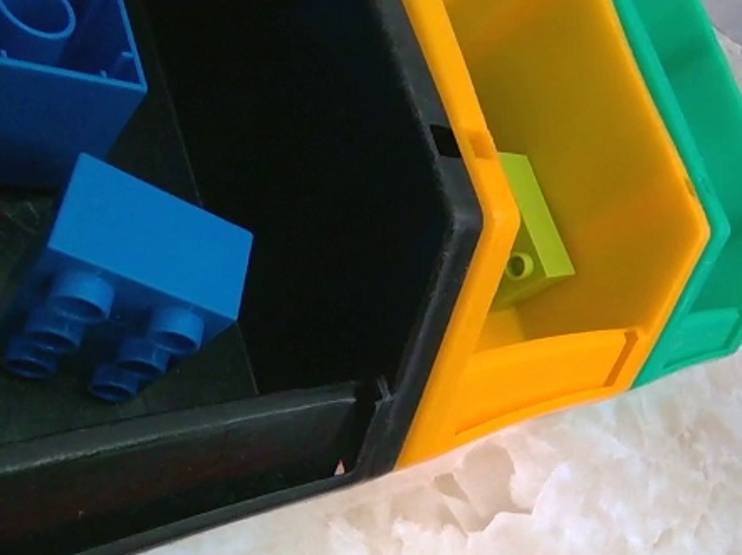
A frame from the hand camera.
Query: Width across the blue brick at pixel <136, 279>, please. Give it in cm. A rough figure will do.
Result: Maybe 3 cm.
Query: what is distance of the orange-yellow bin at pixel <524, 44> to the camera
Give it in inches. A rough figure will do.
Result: That's 10 in.
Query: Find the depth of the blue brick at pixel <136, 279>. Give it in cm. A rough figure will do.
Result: About 11 cm.
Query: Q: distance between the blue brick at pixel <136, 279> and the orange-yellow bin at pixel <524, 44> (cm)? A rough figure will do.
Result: Roughly 19 cm in a straight line.
